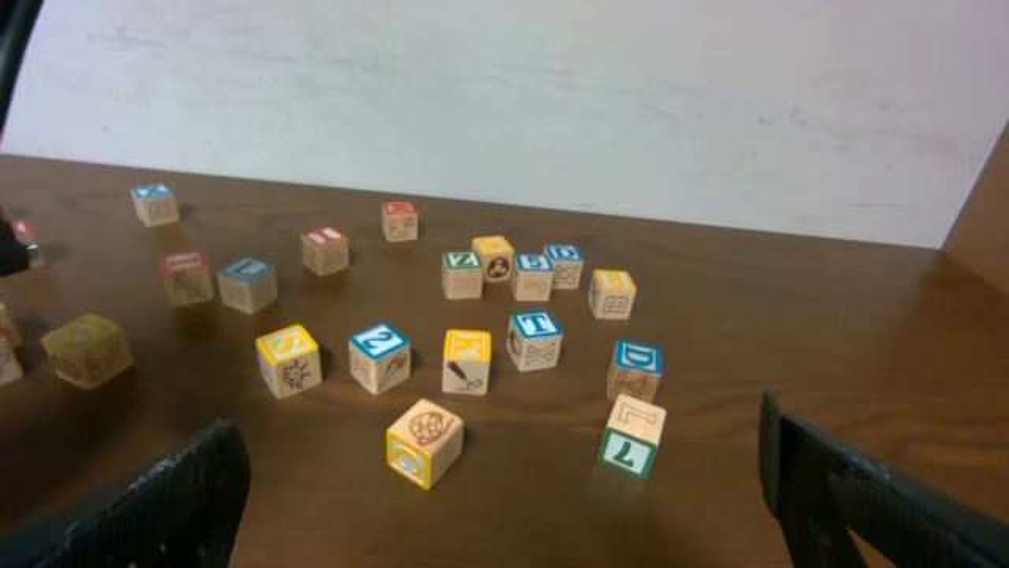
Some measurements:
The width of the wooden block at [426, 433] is 1.5 inches.
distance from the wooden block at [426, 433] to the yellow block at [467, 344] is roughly 3.1 inches
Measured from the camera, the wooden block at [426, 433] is 10.6 inches away.
